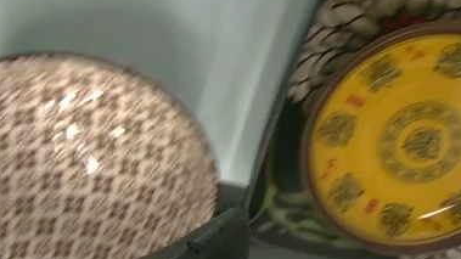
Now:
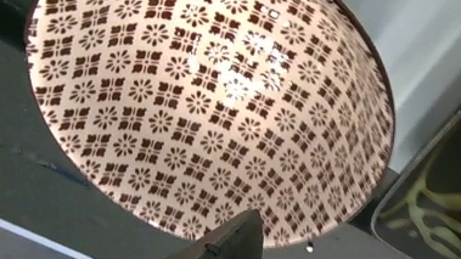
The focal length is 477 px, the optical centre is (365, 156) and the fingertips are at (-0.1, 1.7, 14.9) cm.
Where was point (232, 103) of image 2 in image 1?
[107, 173]
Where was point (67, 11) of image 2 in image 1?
out of view
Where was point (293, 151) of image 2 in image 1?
[164, 194]
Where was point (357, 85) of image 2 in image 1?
[194, 128]
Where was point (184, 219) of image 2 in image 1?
out of view
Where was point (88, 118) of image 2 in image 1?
out of view
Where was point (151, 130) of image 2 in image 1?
[43, 210]
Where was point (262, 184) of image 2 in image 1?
[145, 225]
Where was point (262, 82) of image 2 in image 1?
[124, 150]
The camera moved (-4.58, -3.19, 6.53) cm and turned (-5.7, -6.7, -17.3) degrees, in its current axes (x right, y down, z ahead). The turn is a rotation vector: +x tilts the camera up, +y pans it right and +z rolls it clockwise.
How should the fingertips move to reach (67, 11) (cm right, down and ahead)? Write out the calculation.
Match in image 1: out of view, so can't triangulate
Estimated depth ≈ 14.2 cm
Right of the camera = (x - centre x) · depth / focal length = (67 - 365) · 14.2 / 477 = -8.9 cm
Down from the camera = (y - centre y) · depth / focal length = (11 - 156) · 14.2 / 477 = -4.3 cm
Offset = (right, down, depth) - fingertips = (-8.9, -4.3, 14.2) - (-0.1, 1.7, 14.9) = (-8.8, -6.0, -0.7) cm
If I closed now, would that point be between the fingertips? no
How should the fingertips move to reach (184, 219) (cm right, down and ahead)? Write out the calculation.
Match in image 1: out of view, so can't triangulate
Estimated depth ≈ 18.6 cm
Right of the camera = (x - centre x) · depth / focal length = (184 - 365) · 18.6 / 477 = -7.1 cm
Down from the camera = (y - centre y) · depth / focal length = (219 - 156) · 18.6 / 477 = 2.5 cm
Offset = (right, down, depth) - fingertips = (-7.1, 2.5, 18.6) - (-0.1, 1.7, 14.9) = (-7.0, 0.8, 3.7) cm
If I closed now, would that point be between the fingertips? no
